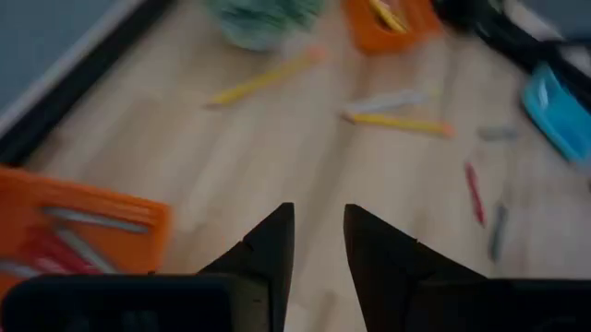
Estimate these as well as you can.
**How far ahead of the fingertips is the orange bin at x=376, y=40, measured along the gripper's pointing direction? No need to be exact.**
0.35 m

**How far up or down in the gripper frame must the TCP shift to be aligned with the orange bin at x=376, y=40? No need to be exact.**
0.08 m up

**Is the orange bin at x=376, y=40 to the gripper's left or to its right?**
right

